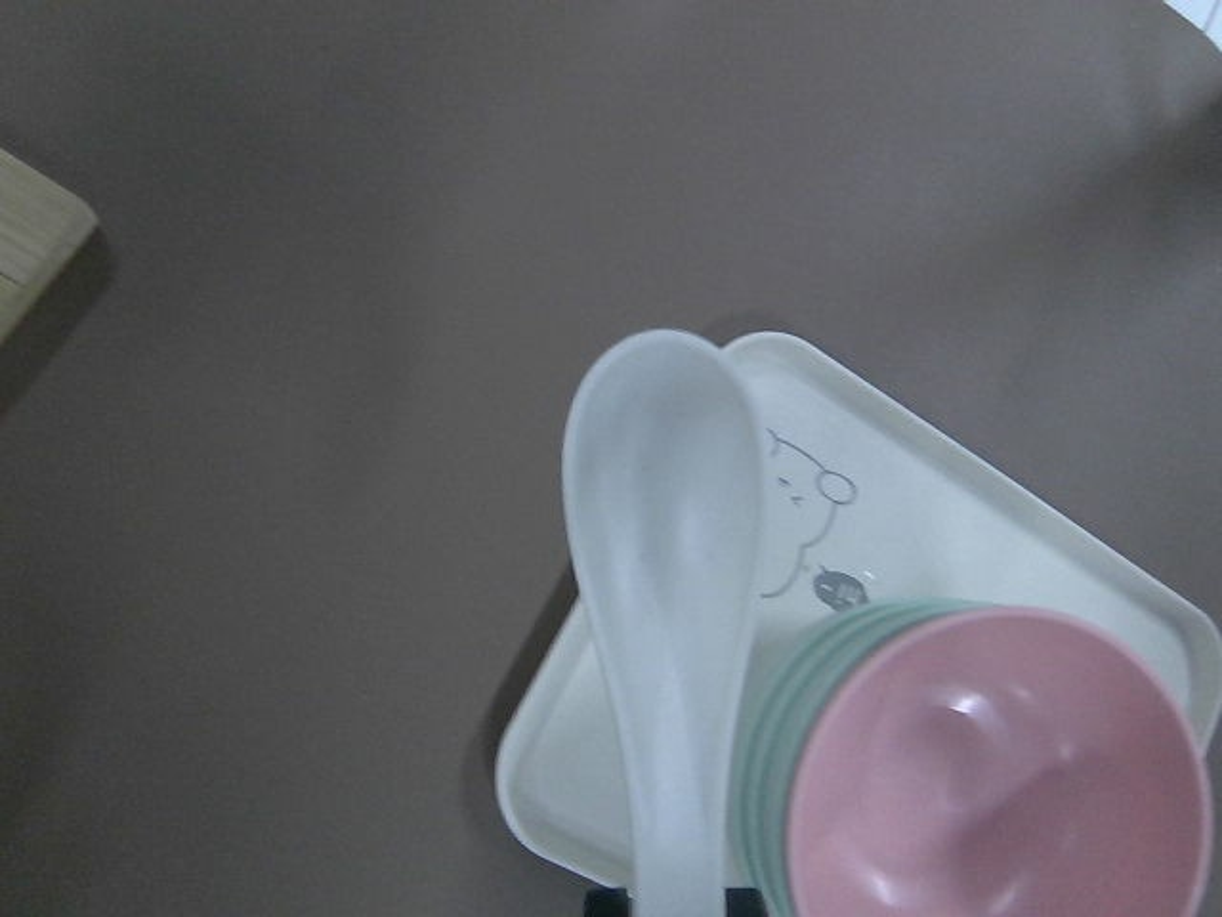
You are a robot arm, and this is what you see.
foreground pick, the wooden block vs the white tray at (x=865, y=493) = wooden block
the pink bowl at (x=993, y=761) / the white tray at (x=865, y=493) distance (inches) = 4.5
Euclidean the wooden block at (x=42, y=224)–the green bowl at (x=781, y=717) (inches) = 11.1
